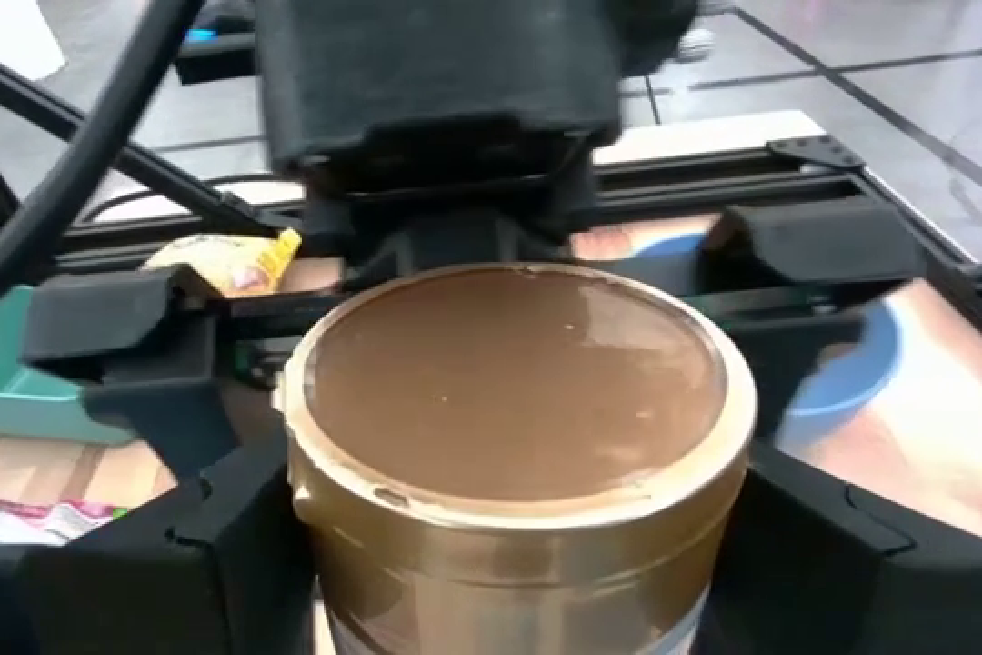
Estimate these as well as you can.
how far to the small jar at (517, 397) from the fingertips 3.6 cm
